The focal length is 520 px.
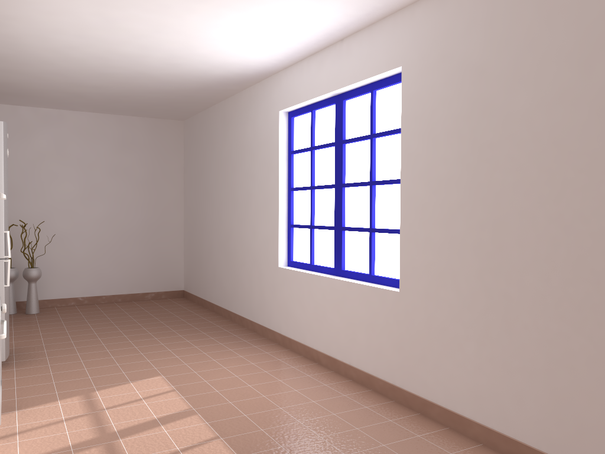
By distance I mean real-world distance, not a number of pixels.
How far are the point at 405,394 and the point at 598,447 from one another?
4.07 feet

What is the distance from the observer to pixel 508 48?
2.61m

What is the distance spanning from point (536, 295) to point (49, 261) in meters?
5.96

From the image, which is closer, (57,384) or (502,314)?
(502,314)

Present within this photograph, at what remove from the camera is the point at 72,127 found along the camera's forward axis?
22.0 ft

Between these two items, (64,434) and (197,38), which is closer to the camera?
(64,434)

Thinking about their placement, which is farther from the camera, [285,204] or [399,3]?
[285,204]

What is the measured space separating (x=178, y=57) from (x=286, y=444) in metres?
3.16

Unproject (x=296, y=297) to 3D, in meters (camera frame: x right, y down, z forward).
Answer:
(-0.05, 0.61, 4.55)

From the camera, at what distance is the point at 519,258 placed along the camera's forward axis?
101 inches

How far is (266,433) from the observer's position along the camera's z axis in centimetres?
288

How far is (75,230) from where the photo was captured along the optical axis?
675 centimetres

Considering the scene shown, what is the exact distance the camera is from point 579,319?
7.53 ft

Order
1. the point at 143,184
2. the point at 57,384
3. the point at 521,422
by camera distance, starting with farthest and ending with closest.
the point at 143,184
the point at 57,384
the point at 521,422

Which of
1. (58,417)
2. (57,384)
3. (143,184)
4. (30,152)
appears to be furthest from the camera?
(143,184)

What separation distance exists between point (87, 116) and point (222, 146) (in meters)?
2.05

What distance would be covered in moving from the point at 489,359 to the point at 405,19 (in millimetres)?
2087

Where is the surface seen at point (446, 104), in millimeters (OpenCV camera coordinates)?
(818, -694, 2979)

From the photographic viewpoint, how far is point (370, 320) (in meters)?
3.62

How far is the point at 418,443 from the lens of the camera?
9.05 ft

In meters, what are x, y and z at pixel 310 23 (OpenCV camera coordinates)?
(0.05, -1.38, 3.56)

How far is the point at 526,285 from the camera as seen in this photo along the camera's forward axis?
2531 mm

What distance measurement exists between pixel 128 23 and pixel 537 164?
2.78 metres
